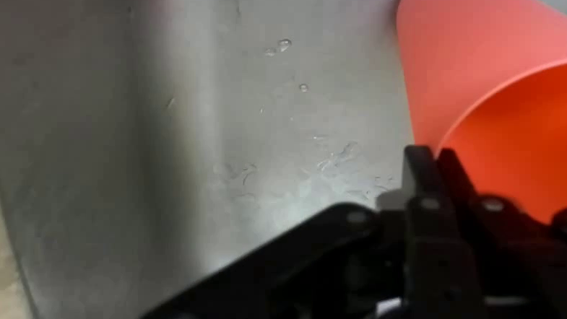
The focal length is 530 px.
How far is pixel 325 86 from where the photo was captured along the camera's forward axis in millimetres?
317

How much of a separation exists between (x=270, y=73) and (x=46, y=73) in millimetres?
151

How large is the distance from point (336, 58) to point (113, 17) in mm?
126

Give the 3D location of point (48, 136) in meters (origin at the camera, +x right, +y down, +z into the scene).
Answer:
(-0.075, -0.008, 0.180)

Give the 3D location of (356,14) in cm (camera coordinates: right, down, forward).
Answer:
(4.1, -8.2, 29.4)

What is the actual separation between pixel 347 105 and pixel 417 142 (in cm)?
15.2

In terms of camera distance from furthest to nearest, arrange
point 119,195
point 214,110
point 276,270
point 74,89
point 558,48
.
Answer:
1. point 214,110
2. point 119,195
3. point 74,89
4. point 558,48
5. point 276,270

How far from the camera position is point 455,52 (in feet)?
0.588

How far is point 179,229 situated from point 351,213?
237 millimetres

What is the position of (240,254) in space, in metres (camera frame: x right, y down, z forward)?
(-0.028, 0.065, 0.374)

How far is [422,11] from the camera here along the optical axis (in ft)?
0.772

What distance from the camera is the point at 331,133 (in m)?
0.335

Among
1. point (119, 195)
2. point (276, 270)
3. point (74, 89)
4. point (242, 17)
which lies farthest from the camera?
point (242, 17)

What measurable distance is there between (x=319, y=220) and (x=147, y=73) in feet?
0.637

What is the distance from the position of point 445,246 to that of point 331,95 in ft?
0.742

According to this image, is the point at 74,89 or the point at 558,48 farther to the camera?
the point at 74,89

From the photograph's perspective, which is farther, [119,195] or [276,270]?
[119,195]

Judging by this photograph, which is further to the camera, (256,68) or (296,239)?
(256,68)

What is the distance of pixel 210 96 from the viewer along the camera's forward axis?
312 millimetres

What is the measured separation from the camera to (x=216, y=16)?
28.8 cm

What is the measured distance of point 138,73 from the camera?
0.914 ft

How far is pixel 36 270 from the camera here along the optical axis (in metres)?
0.176

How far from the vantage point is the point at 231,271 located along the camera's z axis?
0.342 feet
